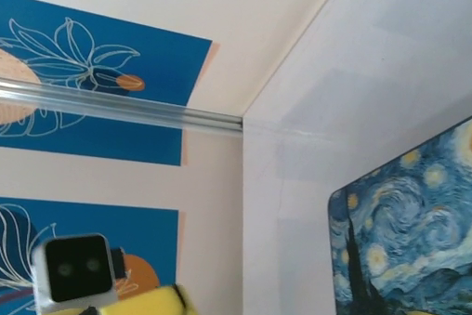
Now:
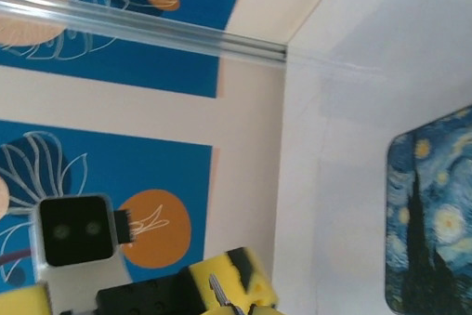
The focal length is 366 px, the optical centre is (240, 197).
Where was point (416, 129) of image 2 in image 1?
[347, 186]
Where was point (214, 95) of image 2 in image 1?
[178, 163]
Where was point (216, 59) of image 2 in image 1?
[180, 131]
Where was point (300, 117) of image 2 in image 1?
[258, 179]
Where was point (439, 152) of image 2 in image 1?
[364, 203]
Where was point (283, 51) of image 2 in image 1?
[240, 122]
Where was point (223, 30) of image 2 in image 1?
[185, 106]
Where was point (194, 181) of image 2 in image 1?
[162, 244]
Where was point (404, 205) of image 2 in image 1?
[344, 248]
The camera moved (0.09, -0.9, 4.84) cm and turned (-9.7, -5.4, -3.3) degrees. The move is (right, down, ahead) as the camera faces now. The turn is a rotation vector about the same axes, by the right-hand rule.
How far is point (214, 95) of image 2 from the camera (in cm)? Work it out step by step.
Match in image 1: (178, 163)
Lens distortion: small
With the camera's turn undone = (178, 163) rotated by (9.7, 5.4, 3.3) degrees = (216, 97)
Shift in x = 216 − 214 = 2 px, too small to triangulate
Estimated depth ≈ 81.0 cm
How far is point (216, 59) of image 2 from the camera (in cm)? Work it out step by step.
Match in image 1: (180, 131)
Lens distortion: small
With the camera's turn undone = (180, 131) rotated by (9.7, 5.4, 3.3) degrees = (219, 63)
Shift in y = 63 − 59 = 4 px, too small to triangulate
Estimated depth ≈ 81.9 cm
